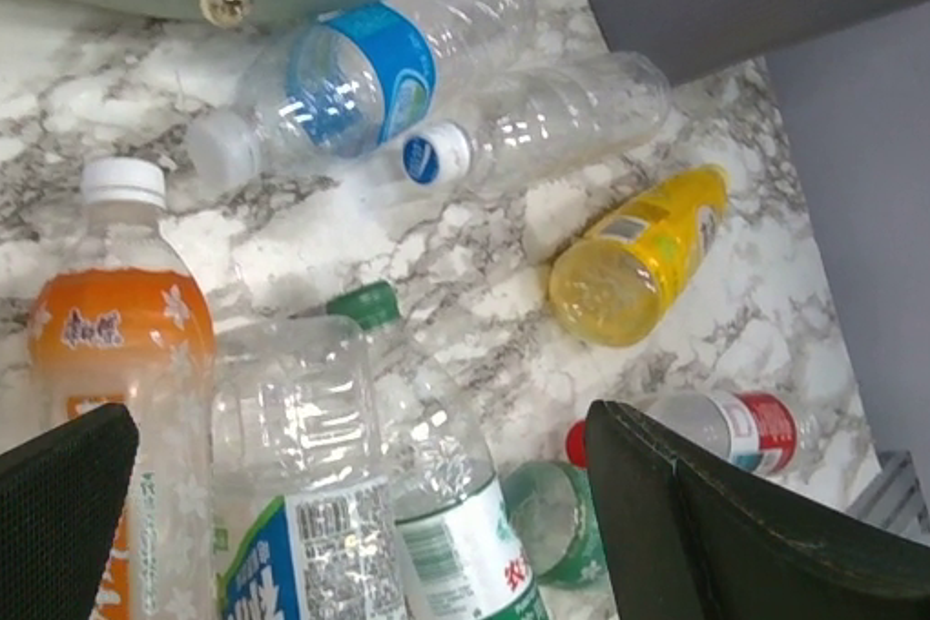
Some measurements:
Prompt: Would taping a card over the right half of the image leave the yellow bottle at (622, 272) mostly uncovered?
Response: no

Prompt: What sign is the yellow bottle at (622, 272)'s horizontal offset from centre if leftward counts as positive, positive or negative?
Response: negative

